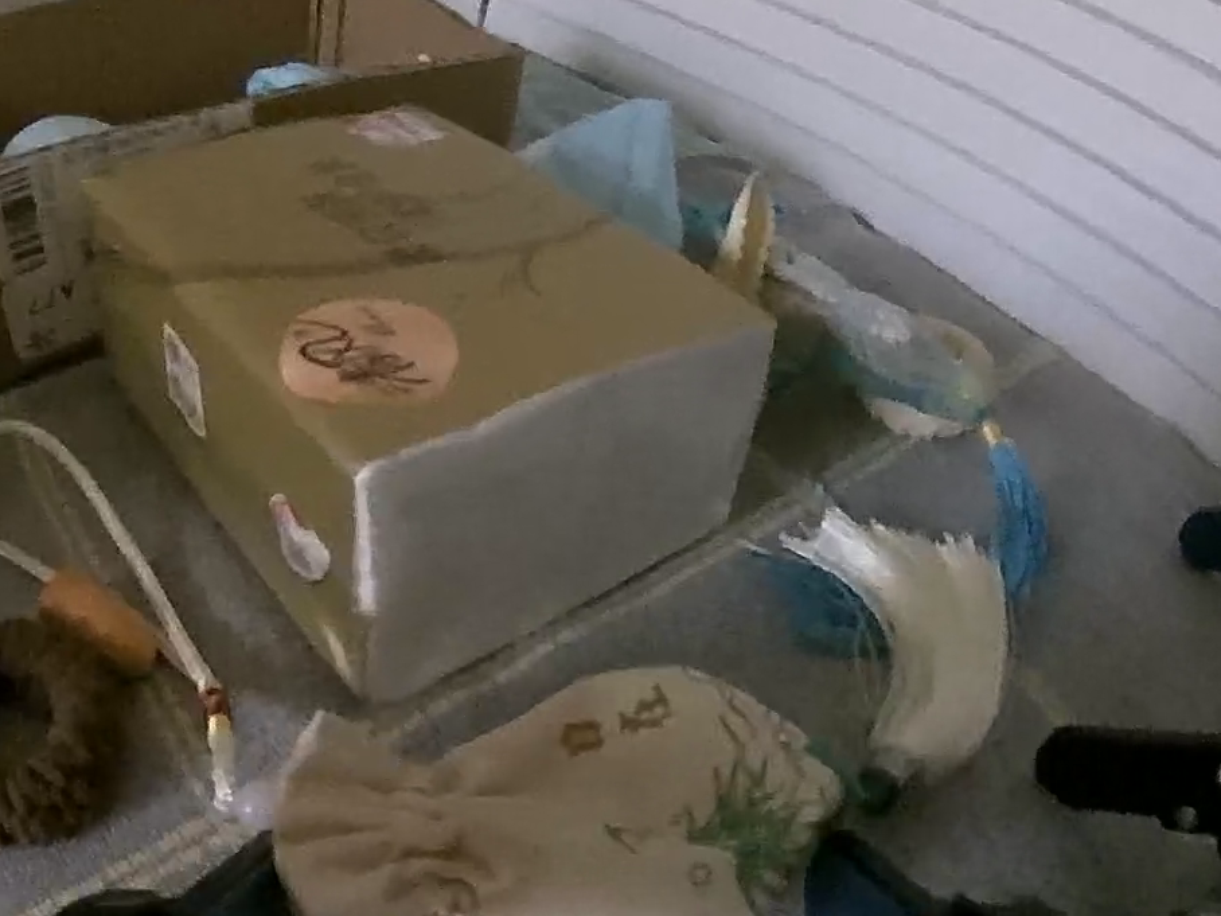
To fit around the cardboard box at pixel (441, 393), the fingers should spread 4.2 inches.
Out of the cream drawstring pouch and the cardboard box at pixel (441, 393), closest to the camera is the cream drawstring pouch.
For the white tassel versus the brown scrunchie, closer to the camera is the brown scrunchie.
